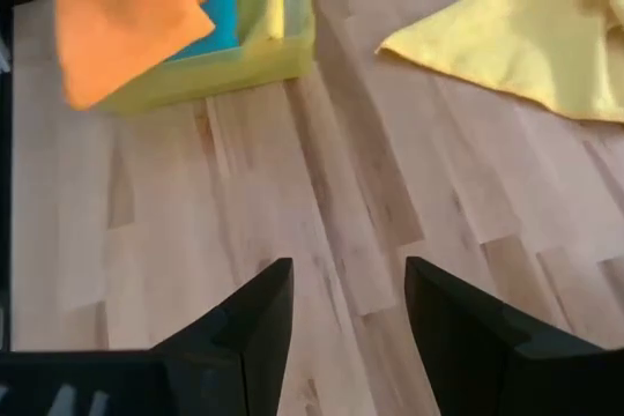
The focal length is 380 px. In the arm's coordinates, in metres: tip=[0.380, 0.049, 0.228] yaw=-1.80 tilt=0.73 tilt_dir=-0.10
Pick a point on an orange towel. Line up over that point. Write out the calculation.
Orange towel: at (119, 35)
Where the gripper would land: (361, 325)
Gap right in the image ≈ -0.205 m
Gap up in the image ≈ 0.243 m
Image right, in the arm's axes = (cos(yaw), sin(yaw)) = (cos(-1.80), sin(-1.80)) = (-0.227, -0.974)
Image up, in the arm's axes = (-sin(yaw), cos(yaw)) = (0.974, -0.227)
Move = gap right × image right + gap up × image up = -0.205 × (-0.227, -0.974) + 0.243 × (0.974, -0.227) = (0.283, 0.145) m
New position = tip + move = (0.380, 0.049) + (0.283, 0.145) = (0.663, 0.194) m
Length of the move = √(0.283² + 0.145²) = 0.318 m
Lined up already (within 0.02 m)? 0.318 ≥ 0.02, so no
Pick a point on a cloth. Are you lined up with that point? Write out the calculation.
Cloth: at (543, 50)
Where the gripper would land: (361, 325)
Gap right in the image ≈ 0.210 m
Gap up in the image ≈ 0.283 m
Image right, in the arm's axes = (cos(yaw), sin(yaw)) = (cos(-1.80), sin(-1.80)) = (-0.227, -0.974)
Image up, in the arm's axes = (-sin(yaw), cos(yaw)) = (0.974, -0.227)
Move = gap right × image right + gap up × image up = 0.210 × (-0.227, -0.974) + 0.283 × (0.974, -0.227) = (0.228, -0.269) m
New position = tip + move = (0.380, 0.049) + (0.228, -0.269) = (0.608, -0.220) m
Length of the move = √(0.228² + (-0.269)²) = 0.353 m
Lined up (within 0.02 m)? 0.353 ≥ 0.02, so no
